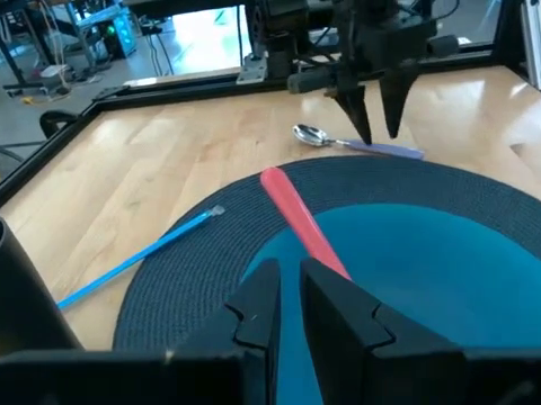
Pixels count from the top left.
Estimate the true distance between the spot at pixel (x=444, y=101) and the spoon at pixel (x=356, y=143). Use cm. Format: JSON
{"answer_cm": 16.8}

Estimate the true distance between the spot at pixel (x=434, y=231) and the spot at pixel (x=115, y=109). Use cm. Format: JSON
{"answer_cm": 64.2}

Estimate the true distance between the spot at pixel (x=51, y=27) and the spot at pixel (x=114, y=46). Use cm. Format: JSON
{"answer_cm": 72.3}

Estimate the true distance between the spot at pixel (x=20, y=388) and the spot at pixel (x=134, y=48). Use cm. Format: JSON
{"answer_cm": 553.9}

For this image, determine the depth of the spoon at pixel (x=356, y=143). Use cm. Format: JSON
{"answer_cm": 45.9}

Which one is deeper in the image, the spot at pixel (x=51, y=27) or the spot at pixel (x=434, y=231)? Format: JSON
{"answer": "spot at pixel (x=51, y=27)"}

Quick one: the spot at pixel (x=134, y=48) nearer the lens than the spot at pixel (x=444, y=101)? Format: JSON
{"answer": false}

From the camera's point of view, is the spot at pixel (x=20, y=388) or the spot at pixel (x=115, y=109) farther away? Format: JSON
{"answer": "spot at pixel (x=115, y=109)"}

